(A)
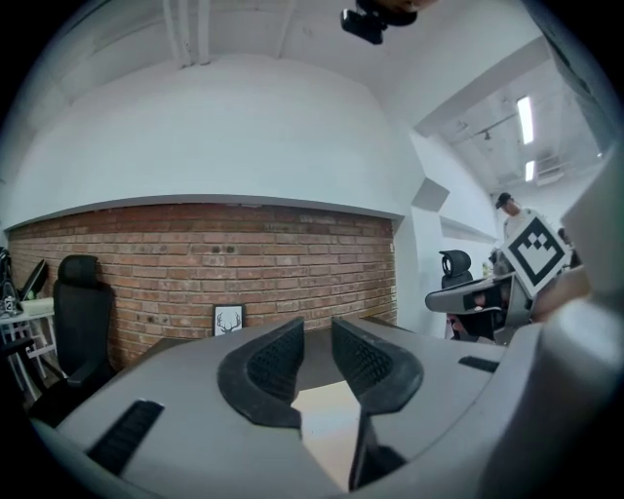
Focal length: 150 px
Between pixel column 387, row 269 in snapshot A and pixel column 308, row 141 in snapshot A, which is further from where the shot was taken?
pixel column 387, row 269 in snapshot A
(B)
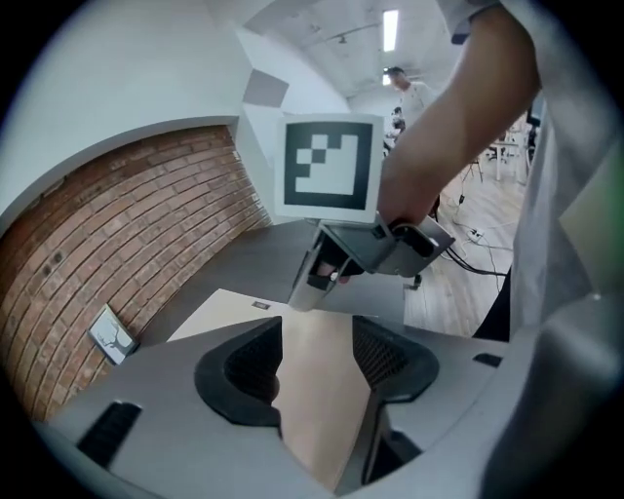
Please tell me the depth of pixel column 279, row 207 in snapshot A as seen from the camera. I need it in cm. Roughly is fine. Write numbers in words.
seventy-six centimetres
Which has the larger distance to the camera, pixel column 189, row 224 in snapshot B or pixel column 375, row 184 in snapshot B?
pixel column 189, row 224 in snapshot B
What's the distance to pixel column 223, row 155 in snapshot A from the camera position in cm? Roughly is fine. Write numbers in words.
fifty-five centimetres
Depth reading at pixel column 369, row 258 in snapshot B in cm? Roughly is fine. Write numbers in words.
eleven centimetres
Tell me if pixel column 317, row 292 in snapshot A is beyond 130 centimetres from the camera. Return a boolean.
false
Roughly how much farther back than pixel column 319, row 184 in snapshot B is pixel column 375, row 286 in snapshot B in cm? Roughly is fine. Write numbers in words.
thirteen centimetres
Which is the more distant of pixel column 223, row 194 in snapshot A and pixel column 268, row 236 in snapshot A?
pixel column 268, row 236 in snapshot A
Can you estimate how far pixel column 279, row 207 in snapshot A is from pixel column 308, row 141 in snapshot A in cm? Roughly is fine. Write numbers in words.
forty centimetres
